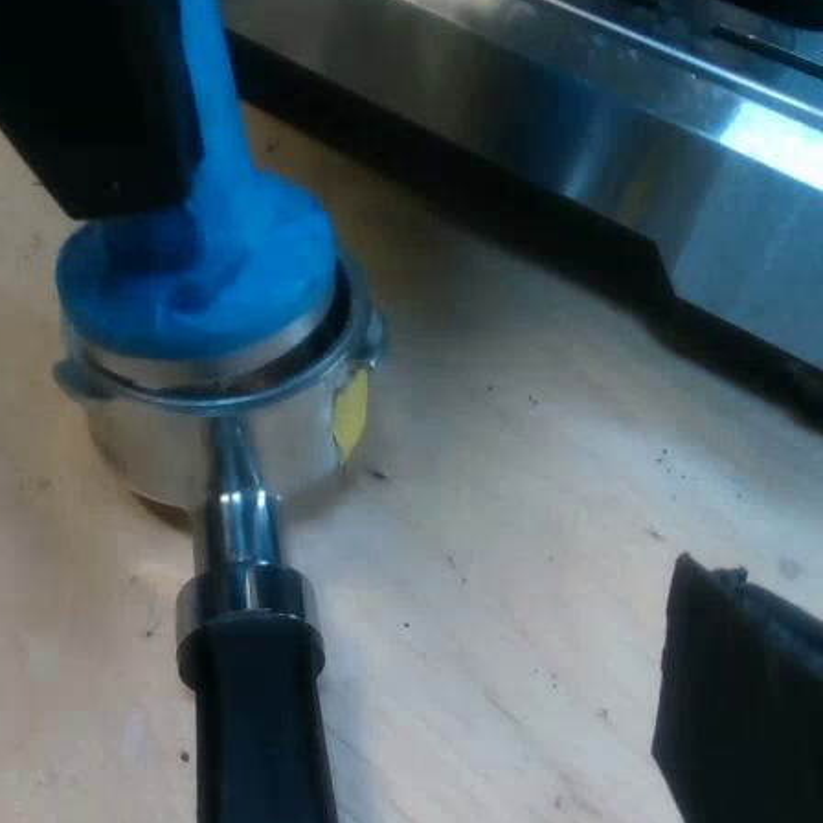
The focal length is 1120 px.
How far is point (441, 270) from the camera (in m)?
0.277
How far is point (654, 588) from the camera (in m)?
0.224
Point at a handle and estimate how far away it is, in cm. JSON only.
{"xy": [248, 665], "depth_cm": 18.5}
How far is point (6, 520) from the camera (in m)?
0.230
